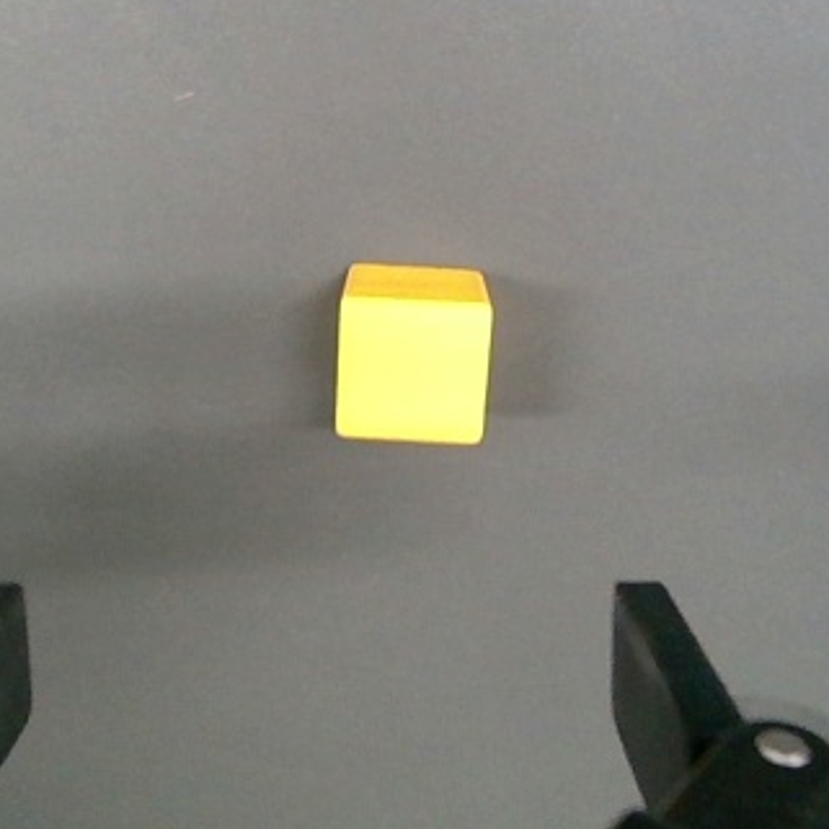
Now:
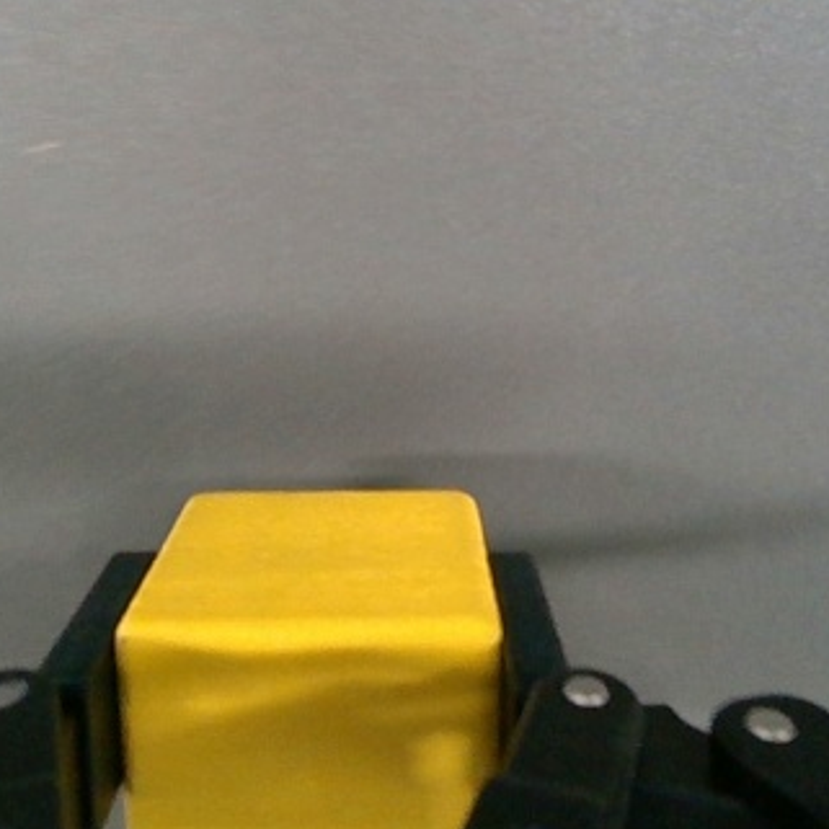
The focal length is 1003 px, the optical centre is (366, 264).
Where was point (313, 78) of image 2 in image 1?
[331, 60]
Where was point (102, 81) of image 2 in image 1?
[212, 60]
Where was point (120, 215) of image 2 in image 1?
[222, 135]
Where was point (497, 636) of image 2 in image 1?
moved
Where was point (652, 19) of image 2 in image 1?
[519, 29]
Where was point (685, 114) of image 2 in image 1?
[537, 82]
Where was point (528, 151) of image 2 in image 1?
[450, 101]
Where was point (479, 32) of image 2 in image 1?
[423, 35]
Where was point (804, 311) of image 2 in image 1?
[603, 192]
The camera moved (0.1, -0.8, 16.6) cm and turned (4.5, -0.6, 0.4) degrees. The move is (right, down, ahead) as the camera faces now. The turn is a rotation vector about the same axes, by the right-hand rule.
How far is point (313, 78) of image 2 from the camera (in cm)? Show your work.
Same point in image 1: (331, 60)
Lens distortion: small
With the camera's turn undone = (331, 60) rotated by (-4.5, 0.6, -0.4) degrees = (341, 141)
Shift in y = 141 - 78 = 63 px
Pixels from centre = 141 - 264 = -123 px
Depth = (focal length * move down - pixels from centre * move ahead) / shift = (1003 * (-0.8) - (-123) * 16.6) / 63 = (-802.4 - (-2041.8)) / 63 = 1239.4 / 63 = 19.7 cm
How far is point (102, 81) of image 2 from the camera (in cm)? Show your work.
Same point in image 1: (212, 60)
Lens distortion: small
With the camera's turn undone = (212, 60) rotated by (-4.5, 0.6, -0.4) degrees = (223, 142)
Shift in x = 223 - 102 = 121 px
Pixels from centre = 223 - 366 = -143 px
Depth = (focal length * move right - pixels from centre * move ahead) / shift = (1003 * 0.1 - (-143) * 16.6) / 121 = (100.3 - (-2373.8)) / 121 = 2474.1 / 121 = 20.4 cm
